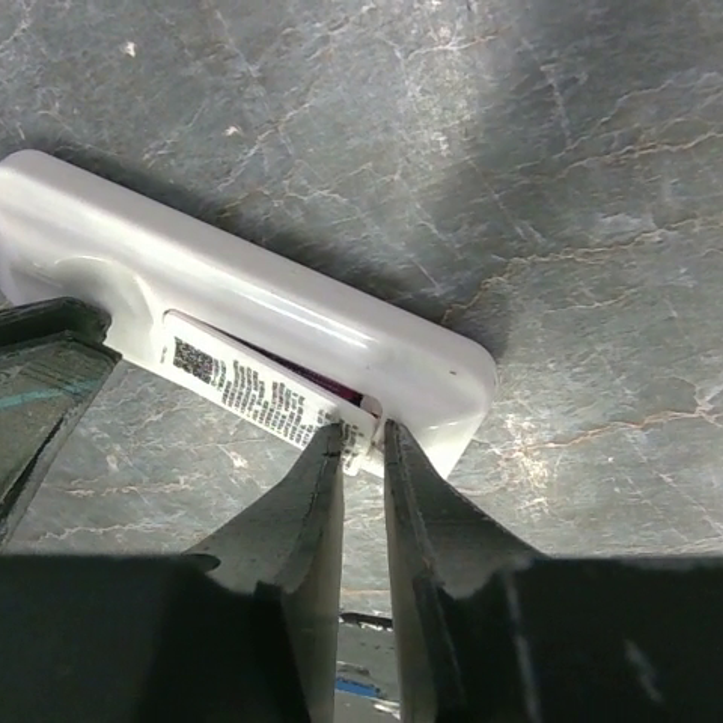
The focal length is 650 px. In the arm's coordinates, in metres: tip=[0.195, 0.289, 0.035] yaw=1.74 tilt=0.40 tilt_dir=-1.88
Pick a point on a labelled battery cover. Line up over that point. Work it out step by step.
Labelled battery cover: pixel (253, 389)
Where the gripper would land: (400, 366)
Offset right in the picture ≈ -0.027 m
Offset up in the picture ≈ 0.007 m (measured parallel to the ground, though from here the point appears below the landing spot)
Picture right, in the arm's axes = (cos(yaw), sin(yaw)) = (cos(1.74), sin(1.74)) = (-0.168, 0.986)
Picture up, in the arm's axes = (-sin(yaw), cos(yaw)) = (-0.986, -0.168)
Move = offset right × picture right + offset up × picture up = -0.027 × (-0.168, 0.986) + 0.007 × (-0.986, -0.168) = (-0.002, -0.028) m
New position = tip + move = (0.195, 0.289) + (-0.002, -0.028) = (0.193, 0.261) m
Distance to move = √((-0.002)² + (-0.028)²) = 0.028 m
Lined up before the move (within 0.02 m)? 0.028 ≥ 0.02, so no
